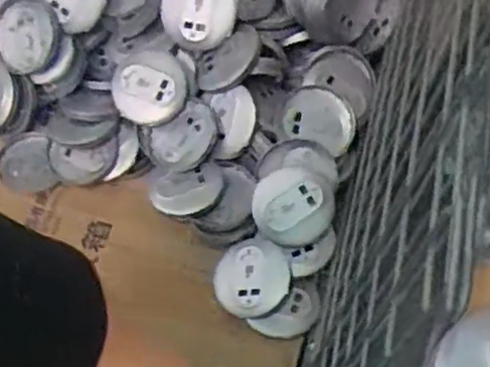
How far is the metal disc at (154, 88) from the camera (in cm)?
119.6
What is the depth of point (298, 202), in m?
1.125
